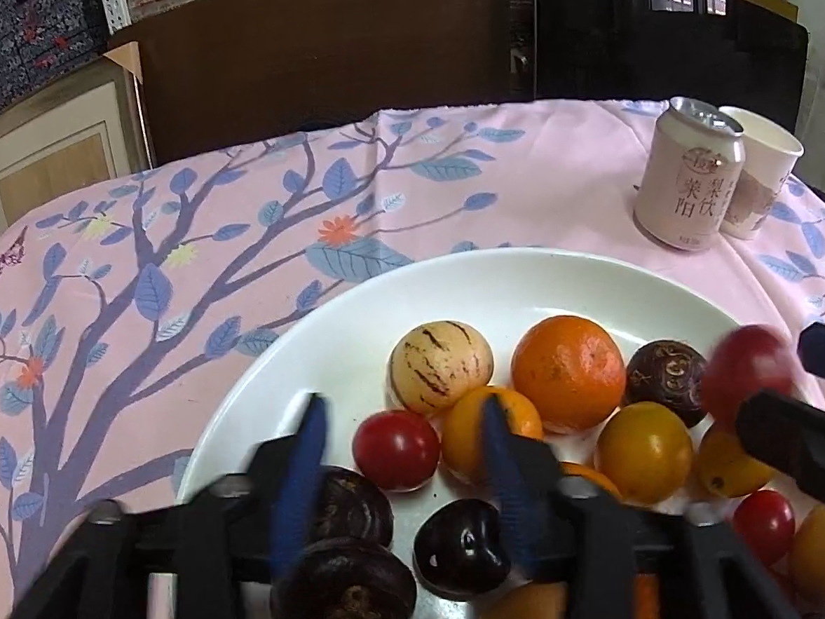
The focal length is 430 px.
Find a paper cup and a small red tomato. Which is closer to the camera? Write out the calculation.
Paper cup: pixel (750, 202), depth ~ 22.9 cm
Small red tomato: pixel (395, 446), depth ~ 13.4 cm
Depths: 13.4 < 22.9
Closer: small red tomato
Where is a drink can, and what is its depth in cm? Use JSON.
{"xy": [695, 161], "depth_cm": 20.1}
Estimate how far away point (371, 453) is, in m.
0.134
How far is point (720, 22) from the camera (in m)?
0.685
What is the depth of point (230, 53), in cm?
74.7
